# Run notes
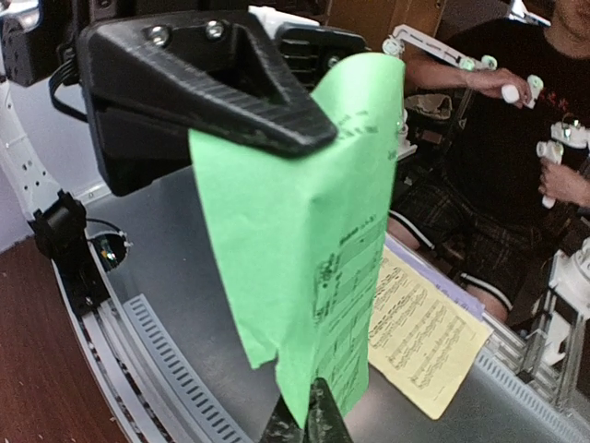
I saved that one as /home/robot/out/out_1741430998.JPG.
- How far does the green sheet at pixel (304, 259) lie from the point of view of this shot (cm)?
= 6.6
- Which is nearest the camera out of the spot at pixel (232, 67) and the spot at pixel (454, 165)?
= spot at pixel (232, 67)
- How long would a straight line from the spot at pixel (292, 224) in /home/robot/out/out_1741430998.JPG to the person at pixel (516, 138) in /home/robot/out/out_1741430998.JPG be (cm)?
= 81.0
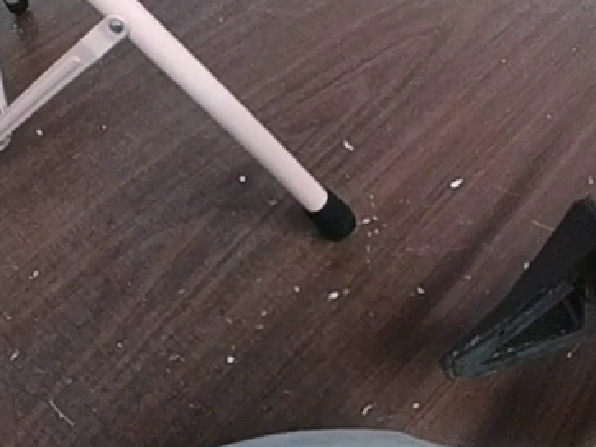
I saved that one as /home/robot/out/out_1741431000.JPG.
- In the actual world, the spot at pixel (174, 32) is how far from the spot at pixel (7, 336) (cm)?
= 25.4
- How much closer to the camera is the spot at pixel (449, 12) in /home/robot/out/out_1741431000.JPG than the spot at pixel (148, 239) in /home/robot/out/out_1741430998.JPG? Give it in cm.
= 9.8
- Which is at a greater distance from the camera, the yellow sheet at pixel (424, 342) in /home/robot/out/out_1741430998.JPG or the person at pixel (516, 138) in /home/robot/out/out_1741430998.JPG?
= person
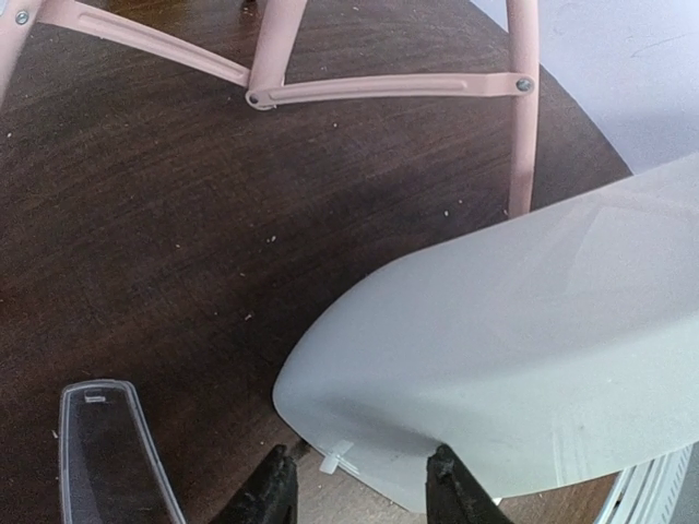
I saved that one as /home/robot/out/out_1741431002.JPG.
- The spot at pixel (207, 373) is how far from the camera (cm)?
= 16.5
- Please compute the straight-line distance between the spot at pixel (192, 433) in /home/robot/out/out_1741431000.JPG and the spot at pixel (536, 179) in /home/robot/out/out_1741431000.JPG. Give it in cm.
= 24.6
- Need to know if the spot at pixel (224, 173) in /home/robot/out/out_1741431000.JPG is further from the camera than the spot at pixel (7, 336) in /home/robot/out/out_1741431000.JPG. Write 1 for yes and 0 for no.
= 1
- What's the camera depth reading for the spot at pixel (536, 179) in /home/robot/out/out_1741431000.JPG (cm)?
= 32.1
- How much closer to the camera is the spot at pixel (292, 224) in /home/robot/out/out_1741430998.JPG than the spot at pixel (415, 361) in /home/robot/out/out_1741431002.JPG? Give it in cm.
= 3.1
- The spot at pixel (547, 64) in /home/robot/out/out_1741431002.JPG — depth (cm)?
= 54.8
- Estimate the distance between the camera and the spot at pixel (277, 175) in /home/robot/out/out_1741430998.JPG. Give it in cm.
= 6.3
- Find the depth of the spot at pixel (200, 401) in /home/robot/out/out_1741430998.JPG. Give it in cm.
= 34.9
